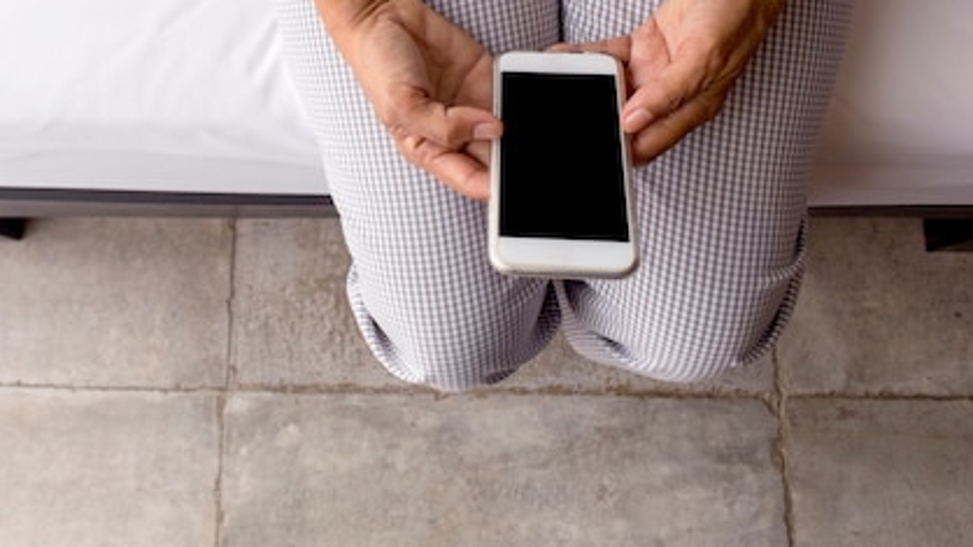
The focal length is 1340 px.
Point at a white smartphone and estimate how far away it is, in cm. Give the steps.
Location: (562, 168)
Edges: (555, 54), (569, 275)
Span in pixels = sqrt((569 - 555)^2 + (275 - 54)^2) = 221 px
Physical span: about 13.6 cm
Distance = focal length * physical span / span in pixels = 1340 * 13.6 / 221 = 82.5 cm
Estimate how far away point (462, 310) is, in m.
0.944
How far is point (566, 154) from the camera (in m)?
0.832
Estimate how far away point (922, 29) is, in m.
0.939
